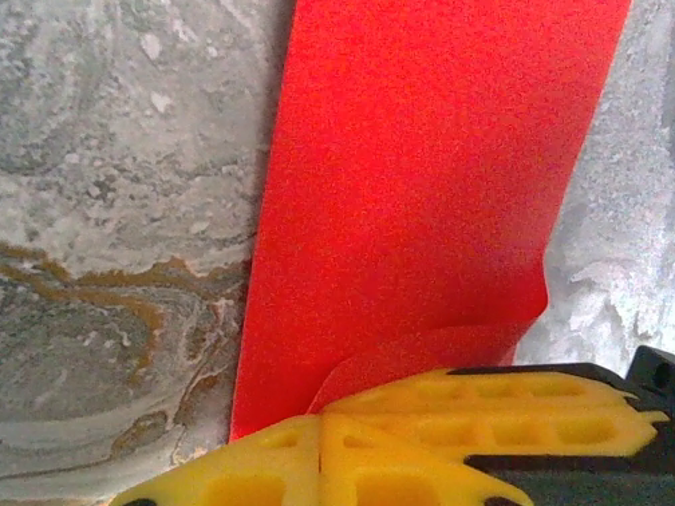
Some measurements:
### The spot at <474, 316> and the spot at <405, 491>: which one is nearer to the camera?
The spot at <405, 491>

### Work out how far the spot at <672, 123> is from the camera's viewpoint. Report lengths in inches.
6.9 inches

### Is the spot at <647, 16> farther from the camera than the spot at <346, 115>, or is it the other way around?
The spot at <647, 16>

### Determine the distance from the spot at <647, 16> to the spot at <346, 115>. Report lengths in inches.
4.0 inches

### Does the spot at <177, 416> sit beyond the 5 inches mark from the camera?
No

